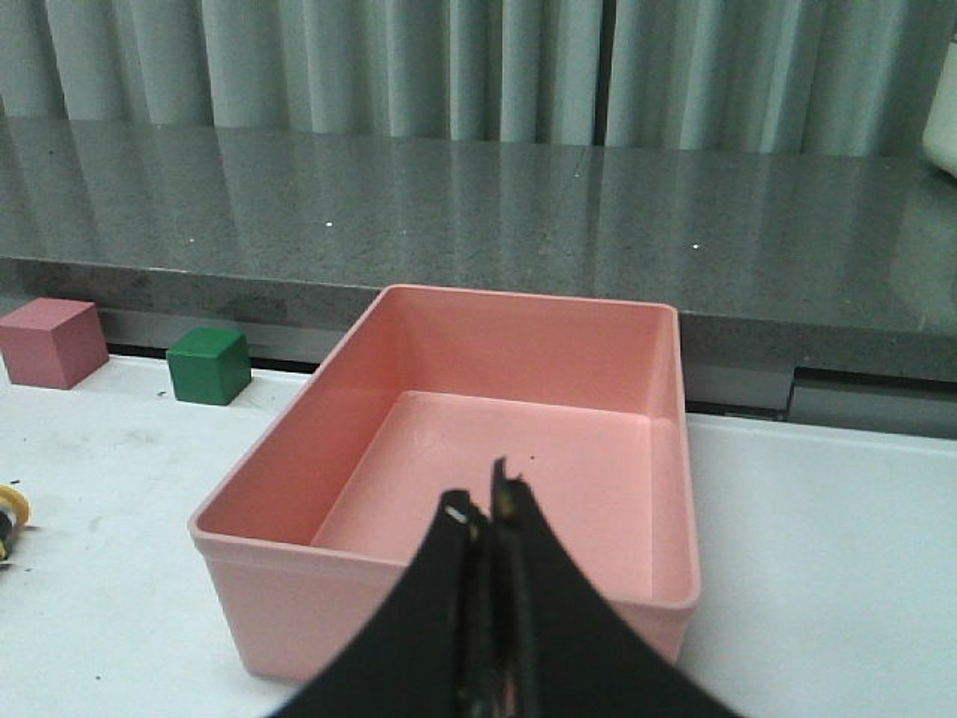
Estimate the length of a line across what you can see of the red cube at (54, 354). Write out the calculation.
Physical size ≈ 8.1 cm
Opposite edges: (54, 299), (54, 386)
Size in the image = 386 − 299 = 87 px
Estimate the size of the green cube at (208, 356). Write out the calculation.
Physical size ≈ 6.7 cm
Opposite edges: (208, 328), (208, 403)
Size in the image = 403 − 328 = 75 px
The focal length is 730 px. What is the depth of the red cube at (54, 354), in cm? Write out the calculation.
Depth = focal length × physical size ÷ size in the image = 730 × 8.1 ÷ 87 = 68.0 cm
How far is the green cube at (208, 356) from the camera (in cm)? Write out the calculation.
Depth = focal length × physical size ÷ size in the image = 730 × 6.7 ÷ 75 = 65.2 cm
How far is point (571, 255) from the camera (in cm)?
71.1
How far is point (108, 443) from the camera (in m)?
0.59
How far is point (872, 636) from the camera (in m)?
0.42
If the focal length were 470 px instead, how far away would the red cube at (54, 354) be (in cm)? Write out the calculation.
Depth = focal length × physical size ÷ size in the image = 470 × 8.1 ÷ 87 = 43.8 cm
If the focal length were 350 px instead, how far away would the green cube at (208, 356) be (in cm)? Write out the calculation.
Depth = focal length × physical size ÷ size in the image = 350 × 6.7 ÷ 75 = 31.3 cm
